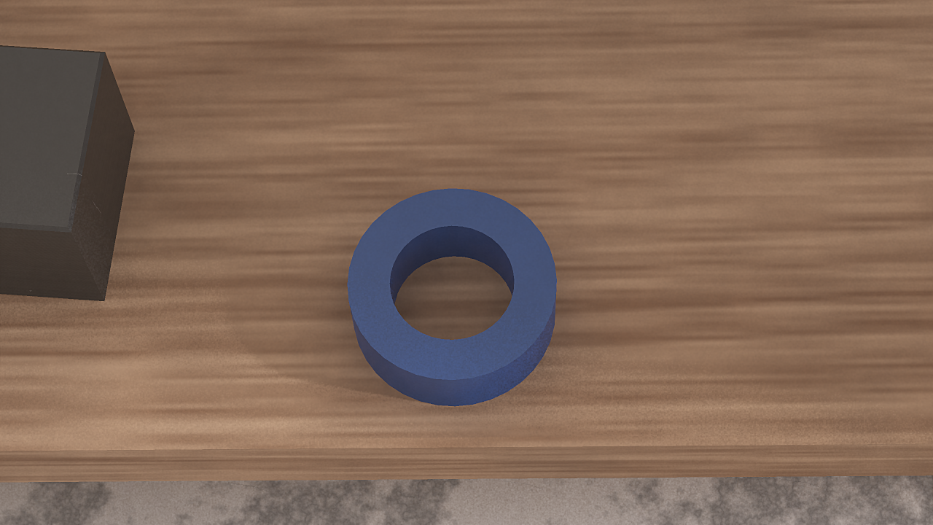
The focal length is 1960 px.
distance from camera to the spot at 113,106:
52 cm.
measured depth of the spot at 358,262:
51 cm.
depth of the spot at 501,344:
49 cm.
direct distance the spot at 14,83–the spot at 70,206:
4 cm.
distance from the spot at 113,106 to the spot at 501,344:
12 cm.
